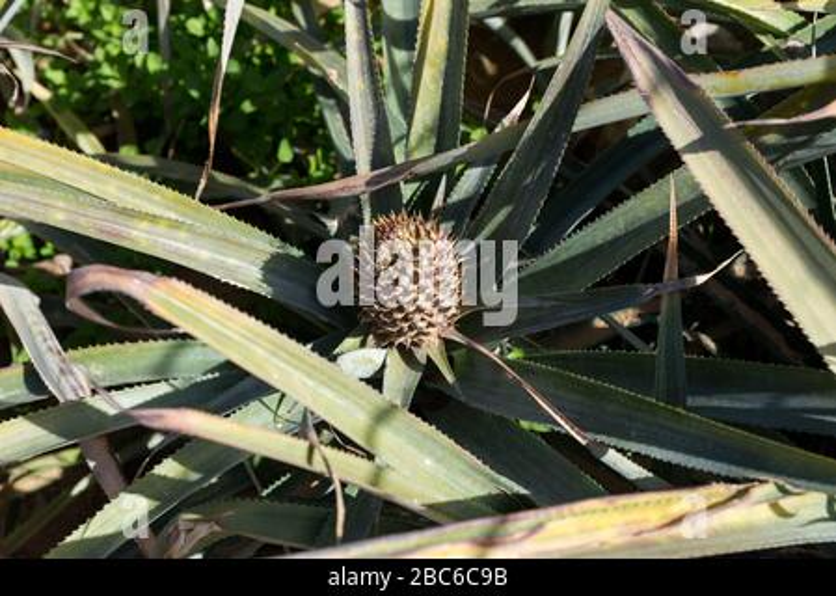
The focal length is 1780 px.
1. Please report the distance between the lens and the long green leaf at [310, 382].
1.30 m.
